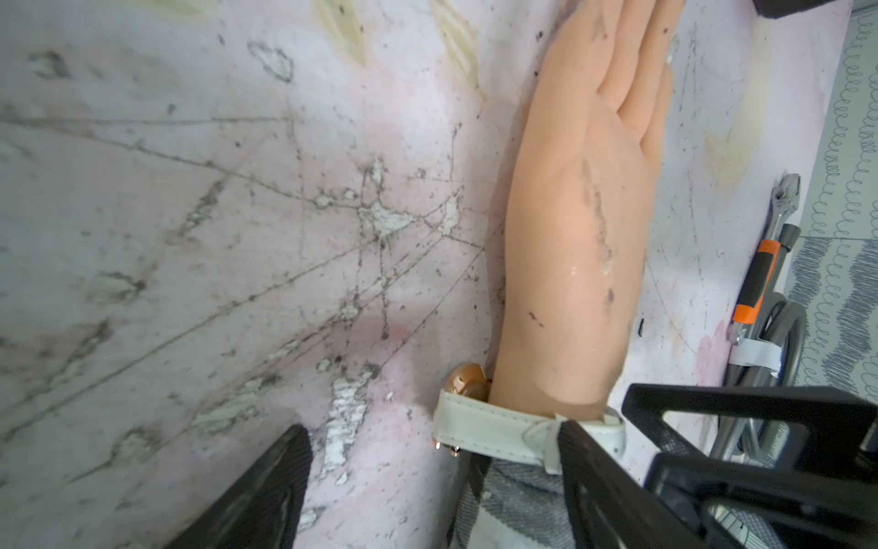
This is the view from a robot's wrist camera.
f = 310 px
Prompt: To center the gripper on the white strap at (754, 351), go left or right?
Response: Right for the white strap at (754, 351).

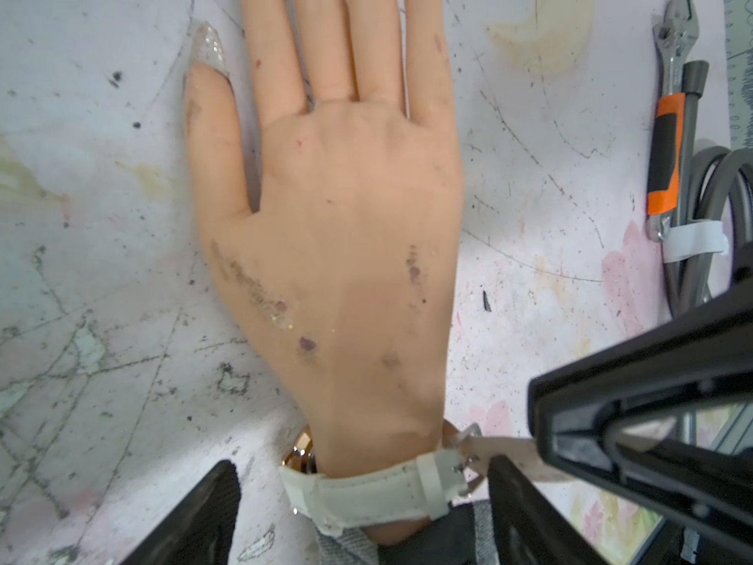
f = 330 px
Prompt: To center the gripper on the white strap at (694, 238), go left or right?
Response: Right for the white strap at (694, 238).

